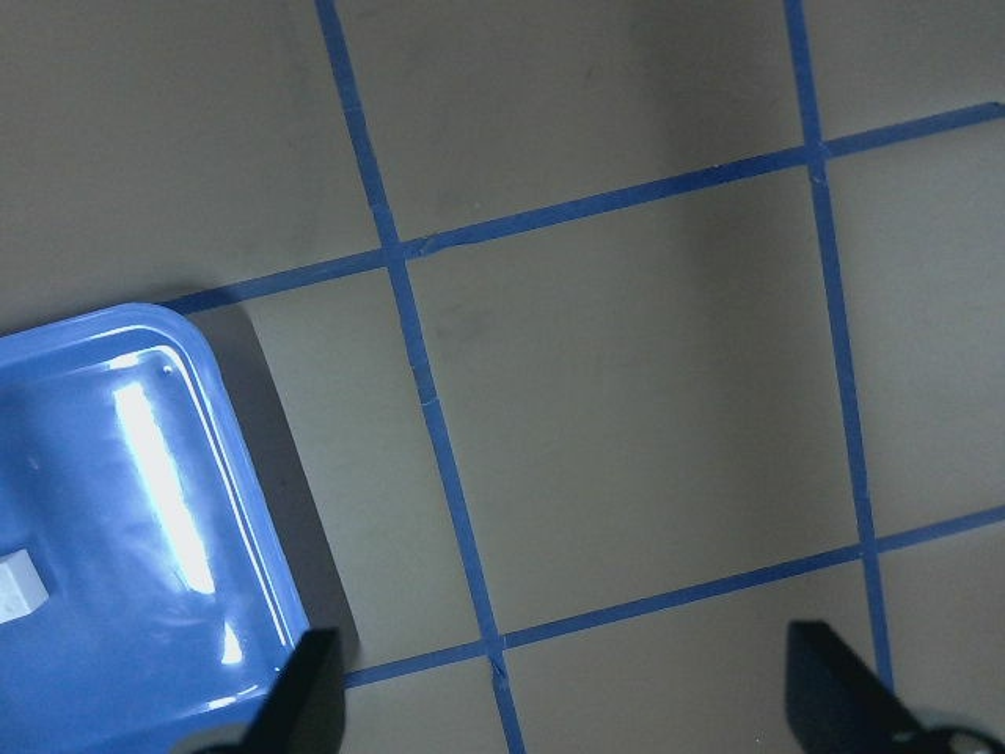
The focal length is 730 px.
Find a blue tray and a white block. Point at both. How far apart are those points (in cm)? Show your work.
Blue tray: at (168, 624), depth ~ 42.4 cm
White block: at (22, 589), depth ~ 39.5 cm
Gap across the image ~ 7.3 cm
Depth gap = 42.4 - 39.5 = 2.9 cm
Distance = sqrt(gap across the image**2 + depth gap**2) = sqrt(7.3**2 + 2.9**2) = 7.9 cm
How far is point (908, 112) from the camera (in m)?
0.399
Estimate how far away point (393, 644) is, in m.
0.437
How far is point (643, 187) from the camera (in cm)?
39.7
